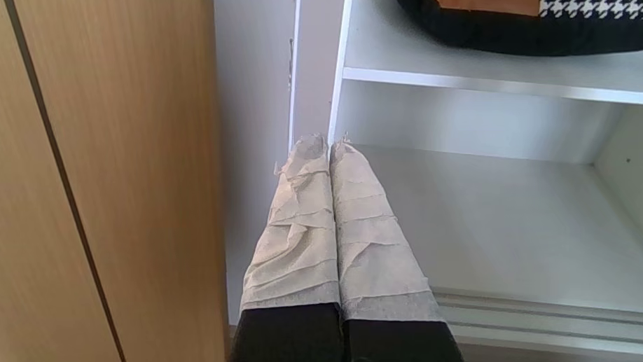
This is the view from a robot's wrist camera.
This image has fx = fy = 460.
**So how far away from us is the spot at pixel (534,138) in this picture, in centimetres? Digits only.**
127.1

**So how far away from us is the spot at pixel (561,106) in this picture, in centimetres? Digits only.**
120.3

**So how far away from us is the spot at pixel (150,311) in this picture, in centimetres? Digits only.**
56.7

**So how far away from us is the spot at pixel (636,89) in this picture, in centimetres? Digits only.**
66.3

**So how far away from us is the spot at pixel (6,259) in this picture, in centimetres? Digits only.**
49.6

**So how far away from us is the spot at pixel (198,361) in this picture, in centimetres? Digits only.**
65.8

